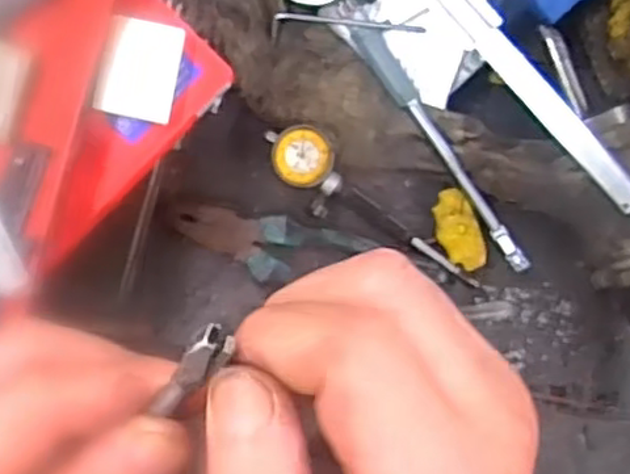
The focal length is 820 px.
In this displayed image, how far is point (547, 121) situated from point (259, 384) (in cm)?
39.4

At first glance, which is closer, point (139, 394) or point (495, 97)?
point (139, 394)

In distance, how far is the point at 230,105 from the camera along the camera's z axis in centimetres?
54.6

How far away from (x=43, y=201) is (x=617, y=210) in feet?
1.13

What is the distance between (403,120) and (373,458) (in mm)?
404

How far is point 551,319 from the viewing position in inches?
22.94

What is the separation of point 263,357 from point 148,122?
301 mm

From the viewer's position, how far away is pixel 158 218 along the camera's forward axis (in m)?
0.52

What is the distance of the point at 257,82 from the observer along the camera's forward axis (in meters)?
0.55

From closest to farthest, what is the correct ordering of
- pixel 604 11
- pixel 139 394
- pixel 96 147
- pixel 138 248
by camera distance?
1. pixel 139 394
2. pixel 96 147
3. pixel 138 248
4. pixel 604 11

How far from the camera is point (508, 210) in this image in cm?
56.9

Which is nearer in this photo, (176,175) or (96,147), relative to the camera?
(96,147)

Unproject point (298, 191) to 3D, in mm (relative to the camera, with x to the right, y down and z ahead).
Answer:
(-12, -31, 555)

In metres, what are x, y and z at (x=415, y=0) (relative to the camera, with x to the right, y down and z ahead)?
(0.065, -0.153, 0.543)

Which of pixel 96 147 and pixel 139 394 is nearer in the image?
pixel 139 394

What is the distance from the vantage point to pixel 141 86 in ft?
1.48

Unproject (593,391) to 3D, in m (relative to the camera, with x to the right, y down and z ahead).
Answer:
(0.199, 0.111, 0.593)

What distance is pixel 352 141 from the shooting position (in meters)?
0.55

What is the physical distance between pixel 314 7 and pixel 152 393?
39.9 cm

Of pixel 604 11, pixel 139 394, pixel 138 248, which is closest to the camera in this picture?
pixel 139 394

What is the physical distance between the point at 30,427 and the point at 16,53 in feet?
0.99

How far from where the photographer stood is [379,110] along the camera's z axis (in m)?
0.56

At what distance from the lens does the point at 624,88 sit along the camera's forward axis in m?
0.57
